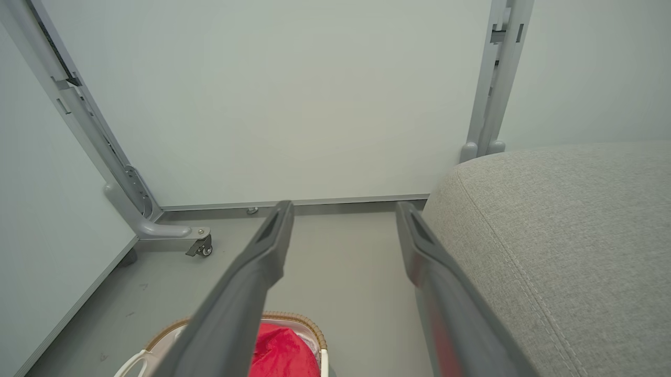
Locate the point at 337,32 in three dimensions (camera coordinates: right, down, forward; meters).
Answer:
(0.007, -0.328, 0.536)

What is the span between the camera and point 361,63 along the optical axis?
0.566m

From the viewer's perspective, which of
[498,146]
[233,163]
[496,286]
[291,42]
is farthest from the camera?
[233,163]

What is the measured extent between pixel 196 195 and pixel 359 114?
55.6 cm

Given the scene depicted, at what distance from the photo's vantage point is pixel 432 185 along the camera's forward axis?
0.736m

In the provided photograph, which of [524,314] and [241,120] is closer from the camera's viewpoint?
[524,314]

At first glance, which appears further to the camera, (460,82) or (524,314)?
(460,82)

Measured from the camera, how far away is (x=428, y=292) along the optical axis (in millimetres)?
74

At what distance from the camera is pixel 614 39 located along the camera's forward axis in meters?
0.503

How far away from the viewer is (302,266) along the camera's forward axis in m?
0.678

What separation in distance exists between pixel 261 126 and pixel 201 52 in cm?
20.6

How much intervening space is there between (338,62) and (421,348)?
0.612 m

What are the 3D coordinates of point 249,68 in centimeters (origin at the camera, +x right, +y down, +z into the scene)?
(-19.5, -27.4, 58.3)

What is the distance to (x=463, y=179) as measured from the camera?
0.375 m

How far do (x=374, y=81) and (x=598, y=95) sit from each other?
0.527 m

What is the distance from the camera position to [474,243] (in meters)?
0.299

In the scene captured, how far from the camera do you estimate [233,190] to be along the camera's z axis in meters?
0.783

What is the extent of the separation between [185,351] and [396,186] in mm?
722

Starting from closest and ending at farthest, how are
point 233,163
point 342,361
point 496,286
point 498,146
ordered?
point 496,286, point 342,361, point 498,146, point 233,163

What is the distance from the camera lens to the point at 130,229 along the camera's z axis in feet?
2.284

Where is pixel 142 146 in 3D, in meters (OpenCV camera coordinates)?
(-0.537, -0.118, 0.706)

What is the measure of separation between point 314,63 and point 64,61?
58.7 cm

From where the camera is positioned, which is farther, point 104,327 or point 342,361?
point 104,327
